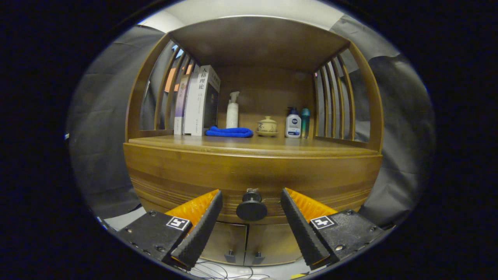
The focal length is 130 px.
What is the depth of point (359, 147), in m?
0.224
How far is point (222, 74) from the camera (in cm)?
48.5
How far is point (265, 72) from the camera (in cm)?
48.6
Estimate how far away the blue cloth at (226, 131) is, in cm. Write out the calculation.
Actual size ~ 13.7 cm
Opposite edges: (207, 130), (252, 133)
Size in the image = sqrt((252 - 207)**2 + (133 - 130)**2) = 45 px
Distance from the camera = focal length * actual size / size in the image = 130 * 13.7 / 45 = 39.6 cm
